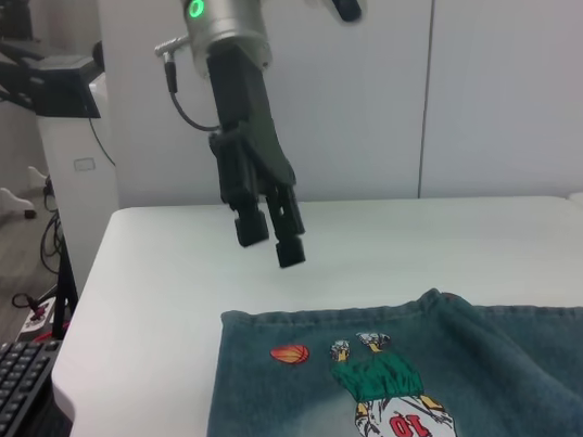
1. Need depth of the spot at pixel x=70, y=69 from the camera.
151.6 cm
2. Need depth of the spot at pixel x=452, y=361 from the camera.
46.0 cm
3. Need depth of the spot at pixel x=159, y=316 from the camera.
54.0 cm
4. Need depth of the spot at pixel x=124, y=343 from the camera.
49.6 cm
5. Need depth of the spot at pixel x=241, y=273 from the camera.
62.0 cm
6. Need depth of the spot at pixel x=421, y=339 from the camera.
48.9 cm
